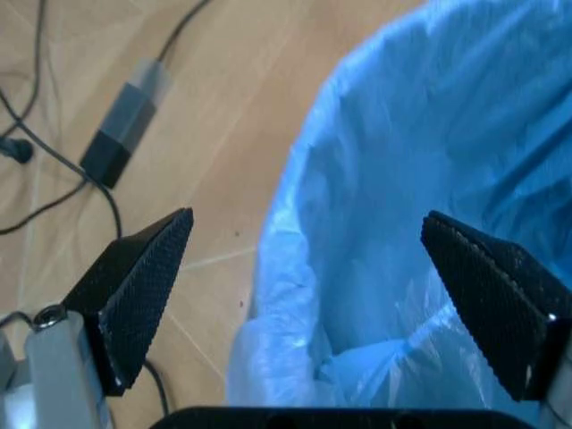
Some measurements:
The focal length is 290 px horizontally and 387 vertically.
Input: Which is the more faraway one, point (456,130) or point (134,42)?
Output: Point (134,42) lies farther out.
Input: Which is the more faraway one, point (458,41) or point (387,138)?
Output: Point (387,138) lies farther out.
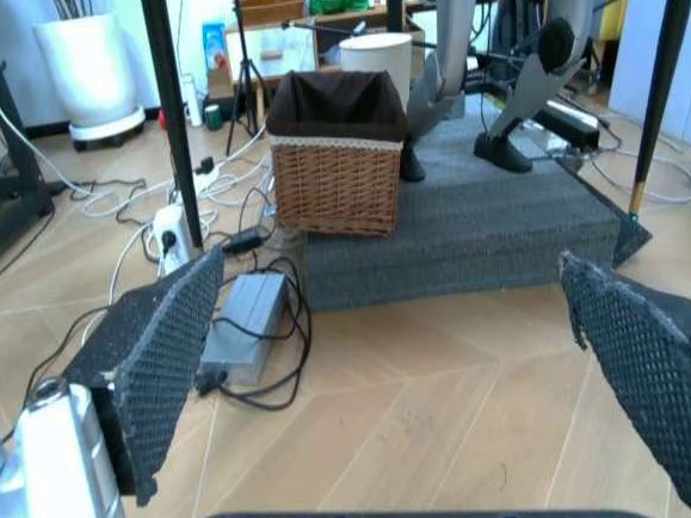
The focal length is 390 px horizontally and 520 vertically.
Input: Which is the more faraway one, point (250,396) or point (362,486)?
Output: Point (250,396) lies farther out.
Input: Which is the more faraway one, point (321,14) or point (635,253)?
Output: Point (321,14) lies farther out.
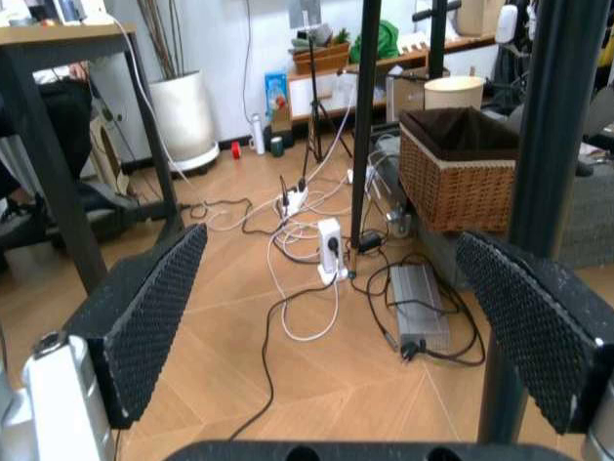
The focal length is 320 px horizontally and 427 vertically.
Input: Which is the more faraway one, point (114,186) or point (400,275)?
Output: Point (114,186) lies farther out.
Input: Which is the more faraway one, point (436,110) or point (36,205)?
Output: Point (36,205) lies farther out.
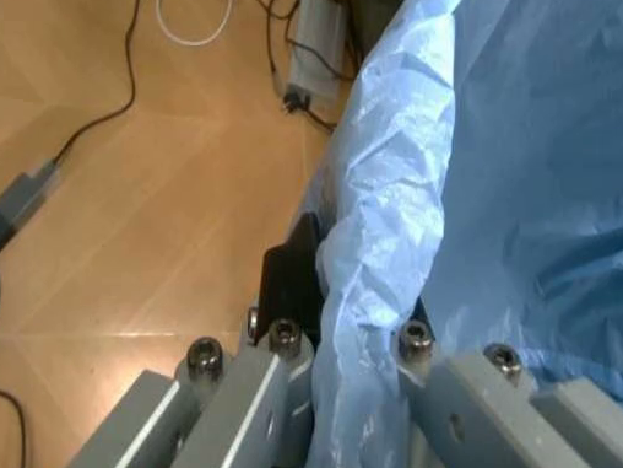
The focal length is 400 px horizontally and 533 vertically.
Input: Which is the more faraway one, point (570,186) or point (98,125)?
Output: Point (98,125) lies farther out.
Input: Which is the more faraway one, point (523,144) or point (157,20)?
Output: Point (157,20) lies farther out.
